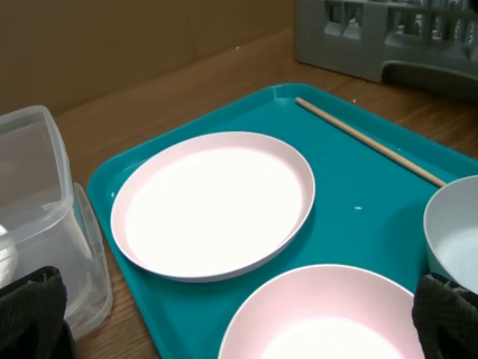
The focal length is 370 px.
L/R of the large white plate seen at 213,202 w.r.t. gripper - left
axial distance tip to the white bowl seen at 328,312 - 3.6 inches
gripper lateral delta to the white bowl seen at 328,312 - right by 2.2 inches
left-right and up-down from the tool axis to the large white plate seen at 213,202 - left by 1.0 inches; down by 4.6 inches
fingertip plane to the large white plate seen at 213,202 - 8.7 inches
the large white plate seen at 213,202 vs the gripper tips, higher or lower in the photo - higher
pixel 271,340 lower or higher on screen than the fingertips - lower
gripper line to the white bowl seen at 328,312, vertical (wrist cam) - down by 4.5 inches
